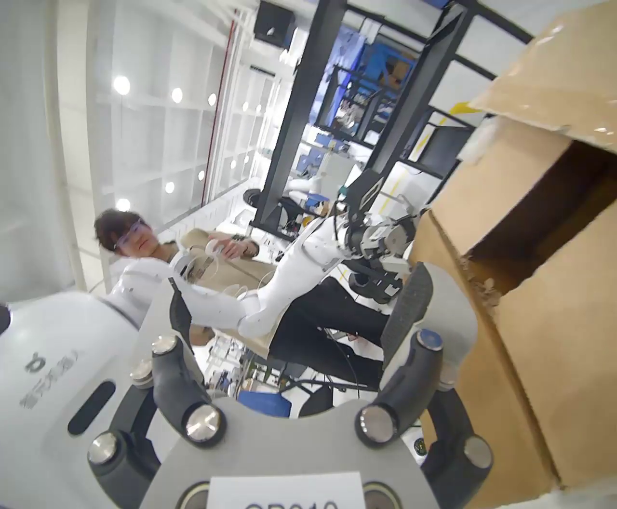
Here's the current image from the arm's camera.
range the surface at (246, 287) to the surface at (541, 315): 76.9 centimeters
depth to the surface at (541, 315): 12.9 centimeters
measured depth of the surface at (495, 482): 10.9 centimeters
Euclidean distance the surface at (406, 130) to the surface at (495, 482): 67.2 centimeters
